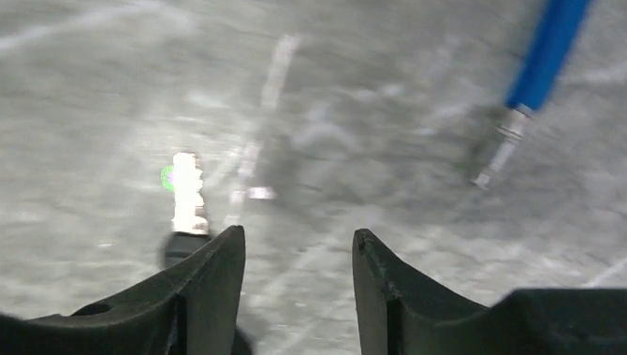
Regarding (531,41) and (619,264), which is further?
(619,264)

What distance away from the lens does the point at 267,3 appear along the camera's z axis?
0.14m

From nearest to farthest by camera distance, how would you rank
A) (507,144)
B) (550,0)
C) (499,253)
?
(550,0) → (507,144) → (499,253)

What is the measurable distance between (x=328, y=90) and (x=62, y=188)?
0.12 m

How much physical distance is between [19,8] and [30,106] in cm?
3.5

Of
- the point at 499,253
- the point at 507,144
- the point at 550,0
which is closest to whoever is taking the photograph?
the point at 550,0

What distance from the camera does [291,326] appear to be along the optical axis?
19.7 centimetres

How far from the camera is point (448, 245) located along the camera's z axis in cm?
17.7

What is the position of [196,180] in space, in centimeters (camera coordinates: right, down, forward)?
(-4.8, 0.1, 16.7)

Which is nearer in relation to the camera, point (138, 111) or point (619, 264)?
point (138, 111)

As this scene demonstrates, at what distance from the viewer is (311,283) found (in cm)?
18.6

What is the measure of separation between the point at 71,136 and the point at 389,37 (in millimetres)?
128

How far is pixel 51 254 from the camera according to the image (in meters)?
0.18

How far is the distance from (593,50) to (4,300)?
0.905 feet

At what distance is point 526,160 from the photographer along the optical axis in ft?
0.52

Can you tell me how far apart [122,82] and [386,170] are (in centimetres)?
10.6

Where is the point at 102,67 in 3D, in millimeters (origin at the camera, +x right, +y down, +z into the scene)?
(-77, -40, 149)

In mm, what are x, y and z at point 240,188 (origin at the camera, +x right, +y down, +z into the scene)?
(-30, 5, 168)

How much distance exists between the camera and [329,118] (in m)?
0.15

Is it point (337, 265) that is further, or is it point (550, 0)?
point (337, 265)

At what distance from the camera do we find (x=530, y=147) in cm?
15.8

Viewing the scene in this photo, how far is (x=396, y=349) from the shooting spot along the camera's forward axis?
0.07m

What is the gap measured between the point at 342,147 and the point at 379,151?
14 mm
